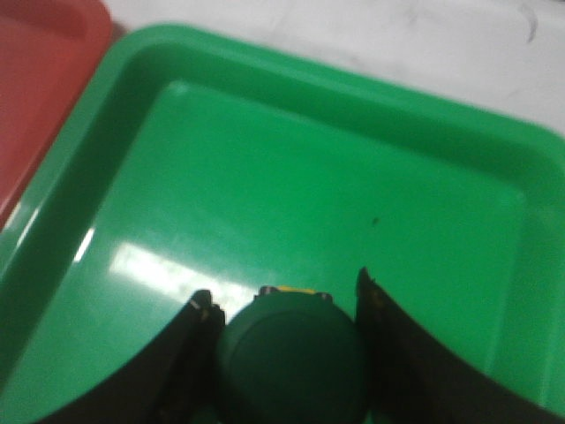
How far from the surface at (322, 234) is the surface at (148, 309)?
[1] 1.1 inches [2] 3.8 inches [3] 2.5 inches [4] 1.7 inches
2
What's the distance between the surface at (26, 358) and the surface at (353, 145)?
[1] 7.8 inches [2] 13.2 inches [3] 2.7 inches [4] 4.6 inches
1
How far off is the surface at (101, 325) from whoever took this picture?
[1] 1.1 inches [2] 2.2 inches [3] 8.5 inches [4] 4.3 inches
3
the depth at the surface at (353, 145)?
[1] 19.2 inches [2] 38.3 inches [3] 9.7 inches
3
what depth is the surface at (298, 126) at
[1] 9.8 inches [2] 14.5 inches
1
